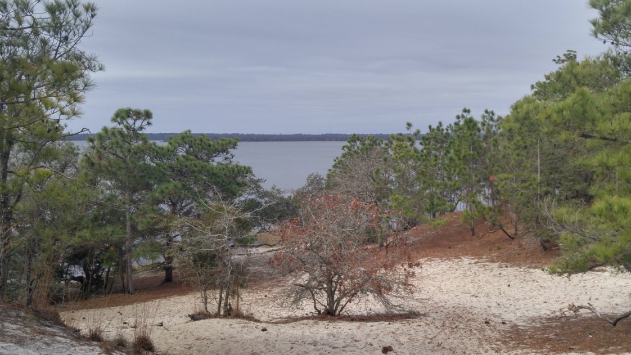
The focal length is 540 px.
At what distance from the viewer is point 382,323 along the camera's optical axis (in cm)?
944

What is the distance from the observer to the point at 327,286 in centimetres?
1032

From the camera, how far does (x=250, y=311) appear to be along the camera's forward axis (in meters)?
12.1

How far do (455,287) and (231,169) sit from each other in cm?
1013

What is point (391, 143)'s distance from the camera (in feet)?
91.6

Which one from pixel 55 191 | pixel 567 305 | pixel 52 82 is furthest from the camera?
pixel 567 305

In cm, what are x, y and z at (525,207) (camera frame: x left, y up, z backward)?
(-624, -89, -1610)

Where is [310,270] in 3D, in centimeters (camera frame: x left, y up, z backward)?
(9, -173, -1005)

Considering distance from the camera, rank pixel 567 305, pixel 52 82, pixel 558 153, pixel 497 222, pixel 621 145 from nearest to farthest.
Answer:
1. pixel 52 82
2. pixel 621 145
3. pixel 567 305
4. pixel 558 153
5. pixel 497 222

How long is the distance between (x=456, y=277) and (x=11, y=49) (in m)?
12.9

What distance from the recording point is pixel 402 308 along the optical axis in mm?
10733

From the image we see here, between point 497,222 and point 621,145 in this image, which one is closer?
point 621,145

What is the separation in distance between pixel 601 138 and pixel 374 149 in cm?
1939

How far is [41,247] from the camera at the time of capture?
1325 cm

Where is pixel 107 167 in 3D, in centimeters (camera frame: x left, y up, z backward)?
(726, 33, -1875)

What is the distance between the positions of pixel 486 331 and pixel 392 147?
617 inches

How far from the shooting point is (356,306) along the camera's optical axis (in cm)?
1191

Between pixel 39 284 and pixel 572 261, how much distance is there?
297 inches

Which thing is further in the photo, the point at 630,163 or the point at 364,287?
the point at 364,287

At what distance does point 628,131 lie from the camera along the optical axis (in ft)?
23.8

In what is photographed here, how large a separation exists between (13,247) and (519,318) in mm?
9883

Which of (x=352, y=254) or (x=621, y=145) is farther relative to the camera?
(x=352, y=254)

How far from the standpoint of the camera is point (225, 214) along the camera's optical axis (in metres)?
10.00
